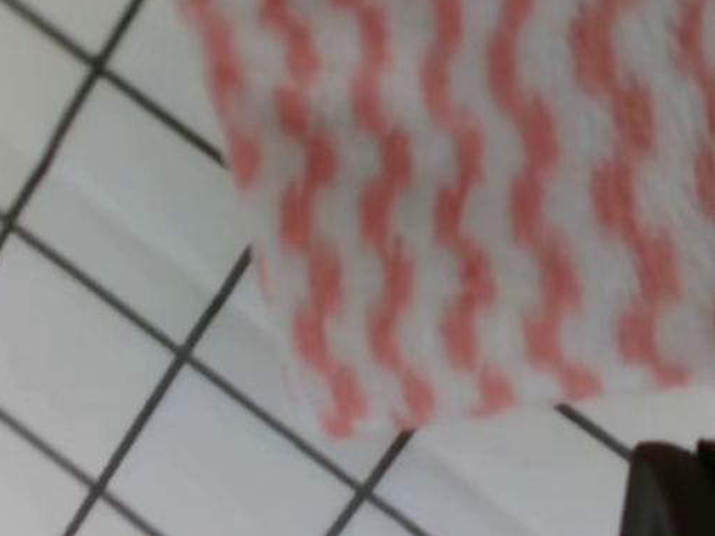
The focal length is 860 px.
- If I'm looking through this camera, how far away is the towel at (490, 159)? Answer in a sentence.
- The range from the camera to the towel at (490, 159) is 0.181 metres.
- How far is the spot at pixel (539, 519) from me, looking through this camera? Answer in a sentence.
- As far as I can tell, the spot at pixel (539, 519) is 0.189 metres from the camera.
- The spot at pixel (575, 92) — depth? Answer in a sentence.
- Relative to the camera, the spot at pixel (575, 92) sits at a depth of 0.176 metres.
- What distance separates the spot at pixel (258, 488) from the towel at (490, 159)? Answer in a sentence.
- The distance from the spot at pixel (258, 488) to the towel at (490, 159) is 0.092 metres.
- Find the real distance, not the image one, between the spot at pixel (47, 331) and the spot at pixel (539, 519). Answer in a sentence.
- The 3D distance between the spot at pixel (47, 331) and the spot at pixel (539, 519) comes to 0.121 metres.
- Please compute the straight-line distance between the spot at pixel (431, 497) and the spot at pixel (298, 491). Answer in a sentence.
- A string stretched from the spot at pixel (431, 497) to the spot at pixel (298, 491) would measure 0.031 metres.
